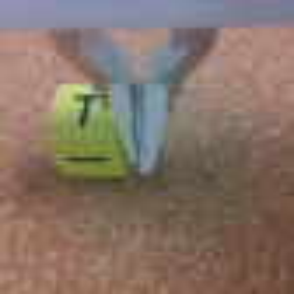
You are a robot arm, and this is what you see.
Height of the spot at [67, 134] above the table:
31 millimetres
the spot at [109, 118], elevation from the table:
33 millimetres
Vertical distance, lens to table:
161 millimetres
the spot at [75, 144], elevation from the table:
27 millimetres
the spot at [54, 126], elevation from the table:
31 millimetres
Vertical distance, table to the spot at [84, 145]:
27 millimetres
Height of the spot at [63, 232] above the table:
0 millimetres
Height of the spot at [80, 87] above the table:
32 millimetres
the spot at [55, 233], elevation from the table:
0 millimetres
